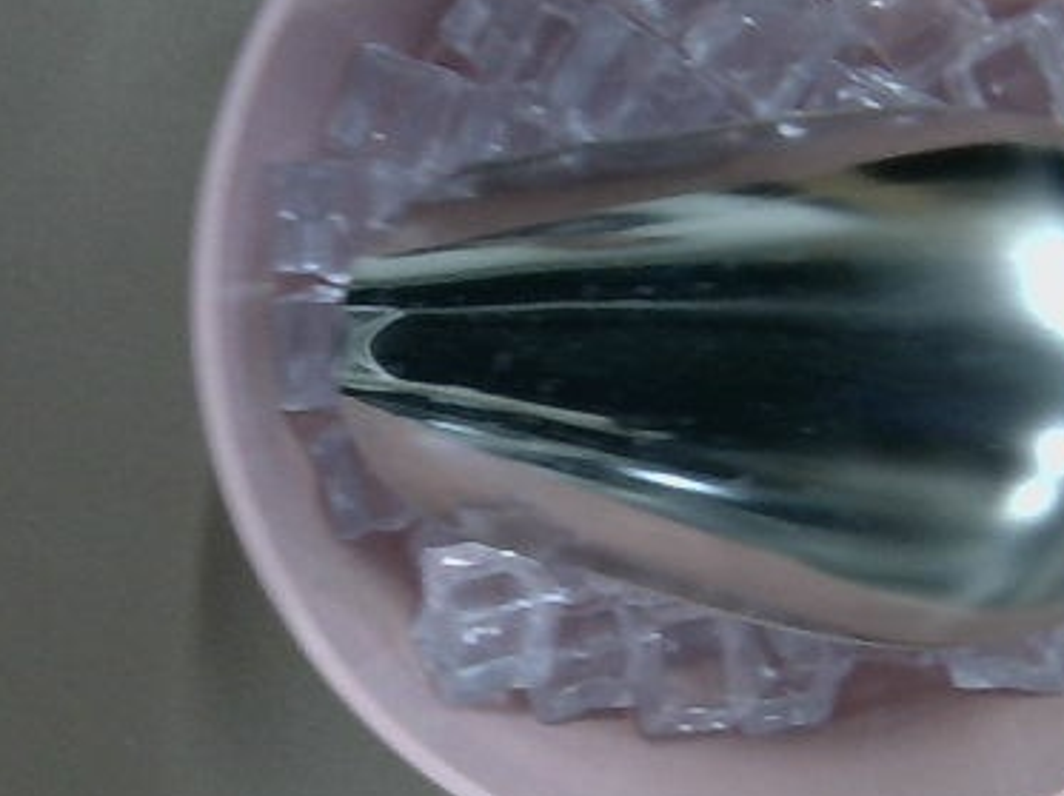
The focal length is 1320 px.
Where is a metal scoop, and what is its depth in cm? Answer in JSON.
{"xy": [902, 380], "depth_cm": 20.7}
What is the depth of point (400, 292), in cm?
22.1
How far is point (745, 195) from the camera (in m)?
0.21
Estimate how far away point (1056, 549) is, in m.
0.21
